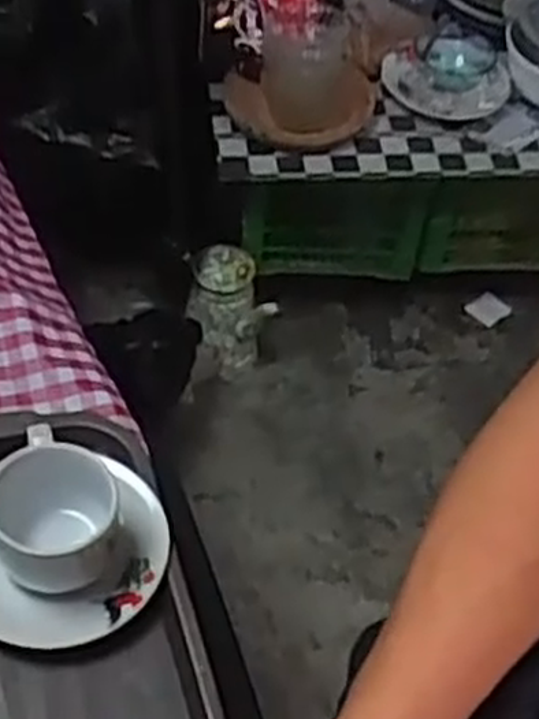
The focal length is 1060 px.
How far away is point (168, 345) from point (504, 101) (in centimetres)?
58.1

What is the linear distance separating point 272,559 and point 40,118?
65.2cm

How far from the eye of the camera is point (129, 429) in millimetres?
766

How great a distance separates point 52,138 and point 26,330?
0.593 m

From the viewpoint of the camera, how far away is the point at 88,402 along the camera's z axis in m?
0.772

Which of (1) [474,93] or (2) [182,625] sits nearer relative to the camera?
(2) [182,625]

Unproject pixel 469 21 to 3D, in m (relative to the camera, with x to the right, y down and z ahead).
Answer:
(0.301, -0.505, 1.663)

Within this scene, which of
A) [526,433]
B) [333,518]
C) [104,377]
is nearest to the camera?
[526,433]

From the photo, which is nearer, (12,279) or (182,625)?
(182,625)

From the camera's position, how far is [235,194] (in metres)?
1.426

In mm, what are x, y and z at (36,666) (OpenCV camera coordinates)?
(-146, 192, 645)

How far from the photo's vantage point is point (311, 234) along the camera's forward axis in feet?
5.192

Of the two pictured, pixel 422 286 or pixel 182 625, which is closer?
pixel 182 625

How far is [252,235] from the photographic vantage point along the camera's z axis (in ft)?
5.097

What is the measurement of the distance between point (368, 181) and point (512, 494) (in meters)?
1.092

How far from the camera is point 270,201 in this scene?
4.814ft

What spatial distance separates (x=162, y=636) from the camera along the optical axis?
2.174 ft

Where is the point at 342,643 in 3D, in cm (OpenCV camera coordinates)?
(9.9, 38.6, 141.1)

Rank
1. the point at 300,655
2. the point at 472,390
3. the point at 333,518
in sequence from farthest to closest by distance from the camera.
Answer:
the point at 472,390, the point at 333,518, the point at 300,655

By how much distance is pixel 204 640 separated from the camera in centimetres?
66.6

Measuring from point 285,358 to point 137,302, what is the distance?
0.844ft

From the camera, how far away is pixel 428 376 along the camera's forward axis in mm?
1711

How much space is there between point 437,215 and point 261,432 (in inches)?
16.18
